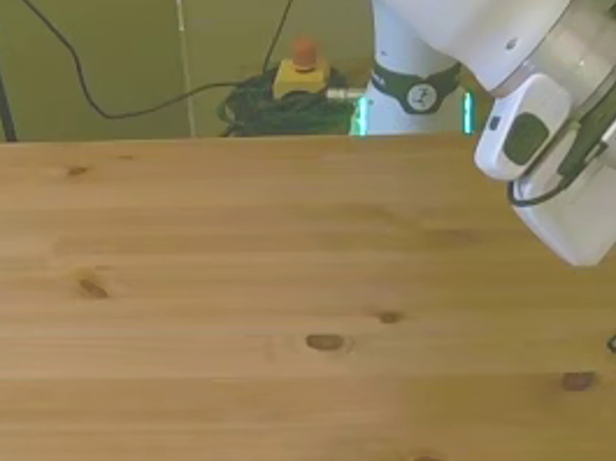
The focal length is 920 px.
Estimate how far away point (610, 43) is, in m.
0.565
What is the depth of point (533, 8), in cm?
56.2
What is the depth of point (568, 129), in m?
0.581
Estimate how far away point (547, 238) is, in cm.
59.3
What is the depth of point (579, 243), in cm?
59.5
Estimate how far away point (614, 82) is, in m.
0.574
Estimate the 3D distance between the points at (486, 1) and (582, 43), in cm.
6.3
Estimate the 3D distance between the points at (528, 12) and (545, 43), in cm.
2.1
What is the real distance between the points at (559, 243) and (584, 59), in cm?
11.8
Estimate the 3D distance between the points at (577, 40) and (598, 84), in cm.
3.0
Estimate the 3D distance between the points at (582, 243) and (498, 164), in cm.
7.8
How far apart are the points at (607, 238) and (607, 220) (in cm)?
1.2
